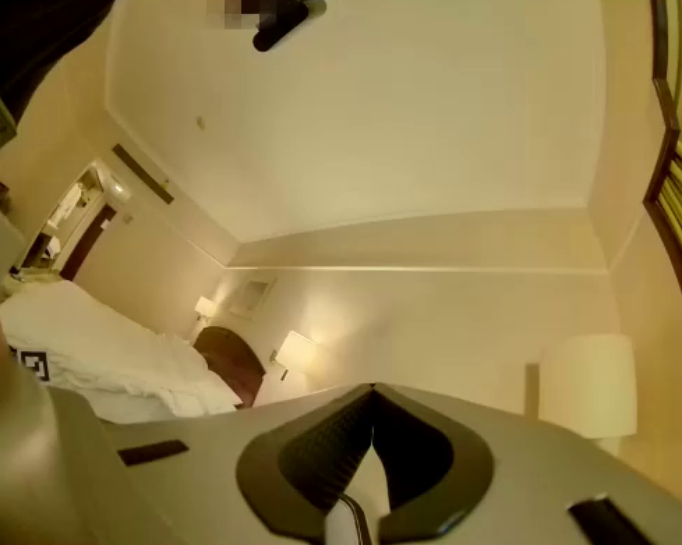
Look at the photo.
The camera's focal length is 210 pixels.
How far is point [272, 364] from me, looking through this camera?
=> Around 6.0 ft.
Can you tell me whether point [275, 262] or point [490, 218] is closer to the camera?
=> Point [490, 218], I think.
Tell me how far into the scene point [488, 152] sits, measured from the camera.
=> The depth is 3.6 ft.
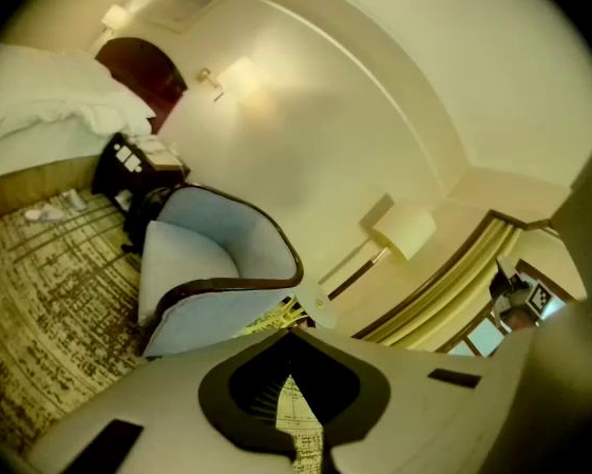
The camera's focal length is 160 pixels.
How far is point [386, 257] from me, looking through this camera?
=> Around 5.3 ft.
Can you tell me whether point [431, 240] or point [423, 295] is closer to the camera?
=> Point [423, 295], I think.
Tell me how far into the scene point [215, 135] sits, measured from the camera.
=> The depth is 3.6 ft.
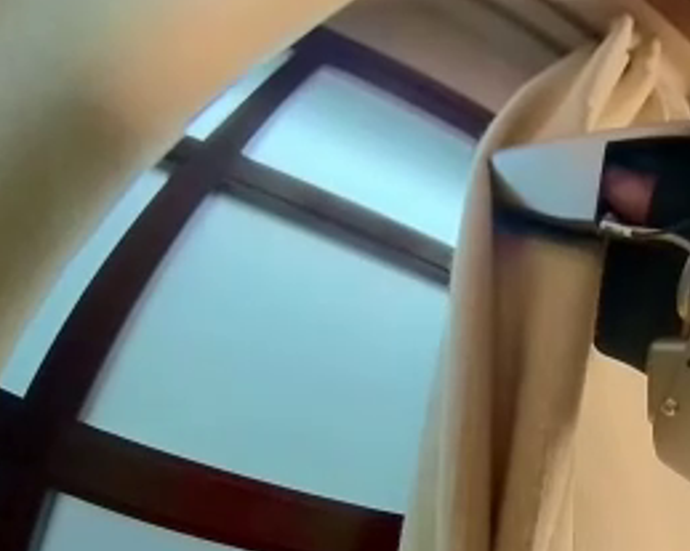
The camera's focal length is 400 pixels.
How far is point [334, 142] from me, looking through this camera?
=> Around 1.5 ft.
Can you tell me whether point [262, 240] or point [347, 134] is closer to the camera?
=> Point [262, 240], I think.
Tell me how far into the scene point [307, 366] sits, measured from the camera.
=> The depth is 1.0 ft.
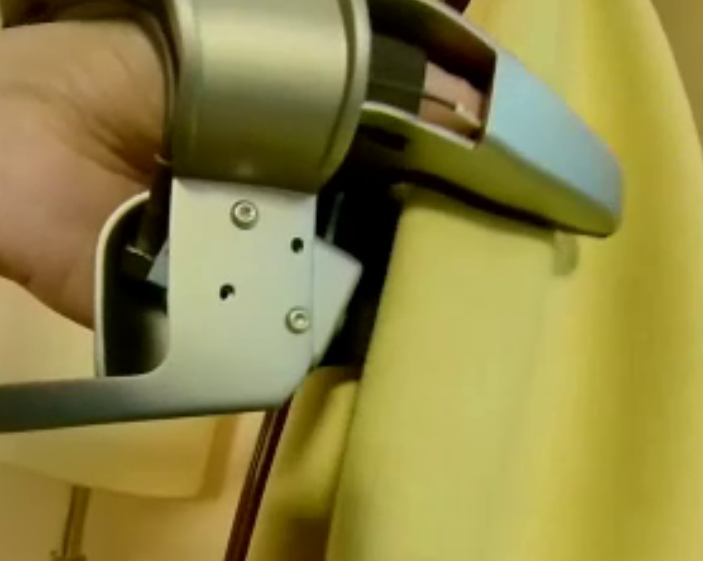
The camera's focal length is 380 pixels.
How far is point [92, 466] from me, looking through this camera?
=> Around 1.4 ft.
